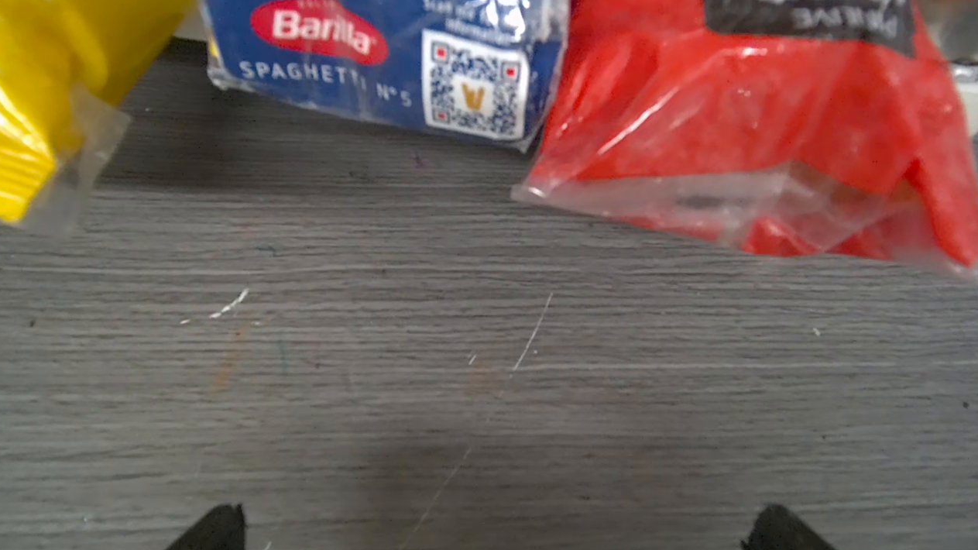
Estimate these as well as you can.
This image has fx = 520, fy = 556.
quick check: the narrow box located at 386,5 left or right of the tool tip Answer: left
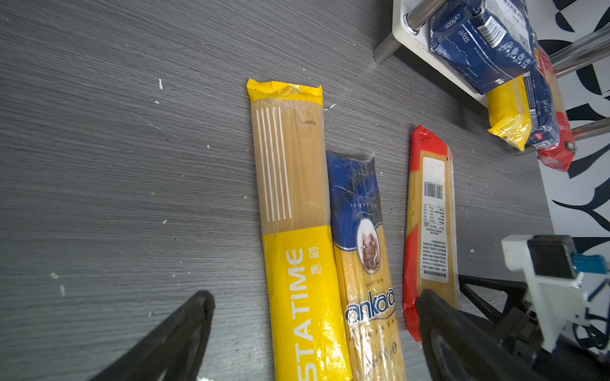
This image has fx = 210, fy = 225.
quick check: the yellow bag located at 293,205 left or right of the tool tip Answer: left
